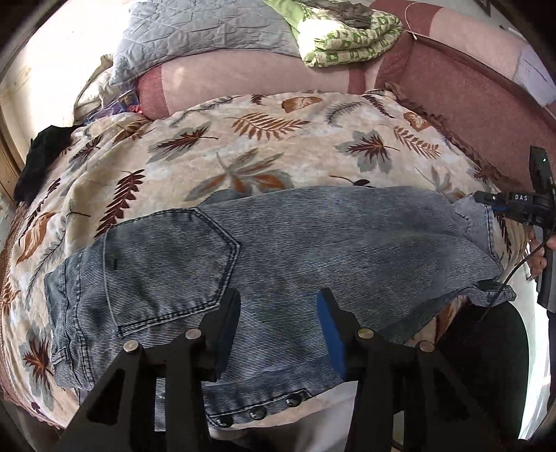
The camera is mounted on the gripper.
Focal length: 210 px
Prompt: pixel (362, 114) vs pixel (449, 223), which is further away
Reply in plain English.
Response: Pixel (362, 114) is deeper.

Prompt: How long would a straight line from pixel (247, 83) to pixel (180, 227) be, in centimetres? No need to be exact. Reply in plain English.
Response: Roughly 58 cm in a straight line.

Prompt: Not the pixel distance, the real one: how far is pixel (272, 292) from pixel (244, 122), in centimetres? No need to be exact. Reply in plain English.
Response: I get 39 cm.

